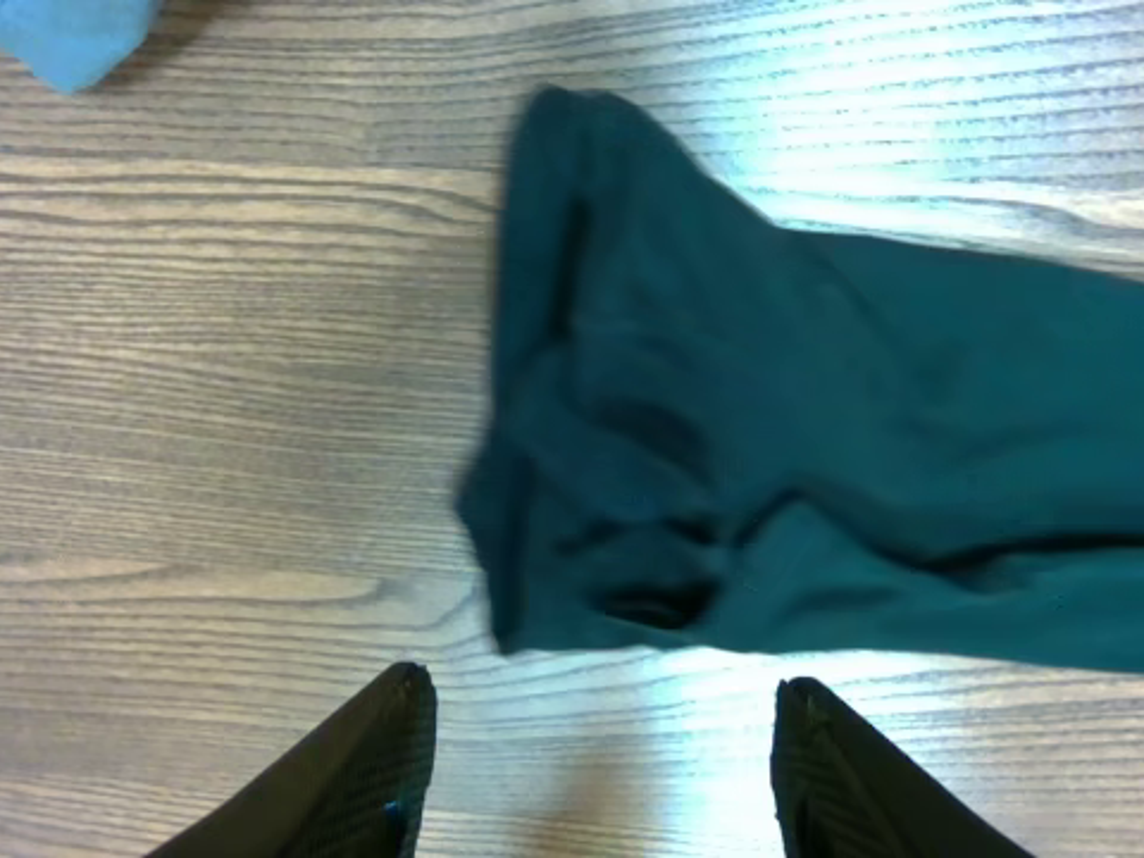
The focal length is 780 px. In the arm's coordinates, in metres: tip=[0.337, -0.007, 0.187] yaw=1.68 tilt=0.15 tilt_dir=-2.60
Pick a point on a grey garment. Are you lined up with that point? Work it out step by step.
Grey garment: at (72, 36)
Going straight down, the gripper lands at: (640, 358)
Error right in the image ≈ -0.167 m
Error up in the image ≈ 0.099 m
Image right, in the arm's axes = (cos(yaw), sin(yaw)) = (cos(1.68), sin(1.68)) = (-0.109, 0.994)
Image up, in the arm's axes = (-sin(yaw), cos(yaw)) = (-0.994, -0.109)
Move = error right × image right + error up × image up = -0.167 × (-0.109, 0.994) + 0.099 × (-0.994, -0.109) = (-0.080, -0.177) m
Target = tip + move = (0.337, -0.007) + (-0.080, -0.177) = (0.257, -0.184) m
Length of the move = √((-0.080)² + (-0.177)²) = 0.194 m
Lined up (within 0.02 m)? 0.194 ≥ 0.02, so no
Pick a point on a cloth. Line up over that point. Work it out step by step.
Cloth: at (852, 439)
Going straight down, the gripper lands at: (640, 358)
Error right in the image ≈ 0.076 m
Error up in the image ≈ -0.027 m
Image right, in the arm's axes = (cos(yaw), sin(yaw)) = (cos(1.68), sin(1.68)) = (-0.109, 0.994)
Image up, in the arm's axes = (-sin(yaw), cos(yaw)) = (-0.994, -0.109)
Move = error right × image right + error up × image up = 0.076 × (-0.109, 0.994) + (-0.027) × (-0.994, -0.109) = (0.019, 0.078) m
Target = tip + move = (0.337, -0.007) + (0.019, 0.078) = (0.356, 0.071) m
Length of the move = √(0.019² + 0.078²) = 0.080 m
Lined up already (within 0.02 m)? 0.080 ≥ 0.02, so no
